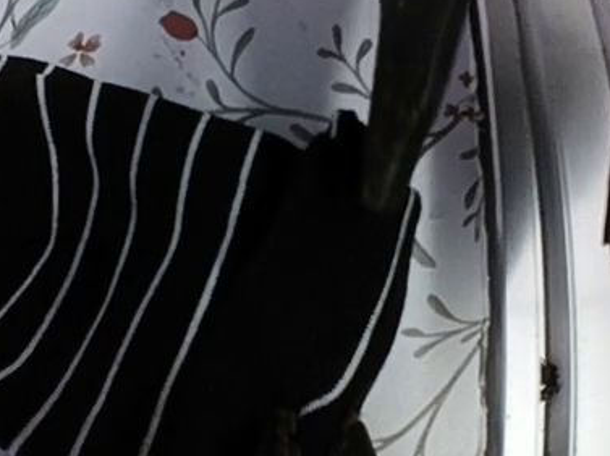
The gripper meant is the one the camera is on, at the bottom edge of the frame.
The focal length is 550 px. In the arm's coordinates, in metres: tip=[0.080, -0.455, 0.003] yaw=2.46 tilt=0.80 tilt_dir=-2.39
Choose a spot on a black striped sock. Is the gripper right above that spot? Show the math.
Black striped sock: pixel (115, 272)
Spot straight below the gripper: (315, 443)
Offset right in the picture ≈ -0.040 m
Offset up in the picture ≈ 0.032 m
Picture right, in the arm's axes = (cos(yaw), sin(yaw)) = (cos(2.46), sin(2.46)) = (-0.777, 0.630)
Picture up, in the arm's axes = (-sin(yaw), cos(yaw)) = (-0.630, -0.777)
Move = offset right · picture right + offset up · picture up = -0.040 · (-0.777, 0.630) + 0.032 · (-0.630, -0.777) = (0.011, -0.050) m
Target = tip + move = (0.080, -0.455) + (0.011, -0.050) = (0.091, -0.505) m
Distance to move = √(0.011² + (-0.050)²) = 0.051 m
Lined up (within 0.02 m)? 0.051 ≥ 0.02, so no
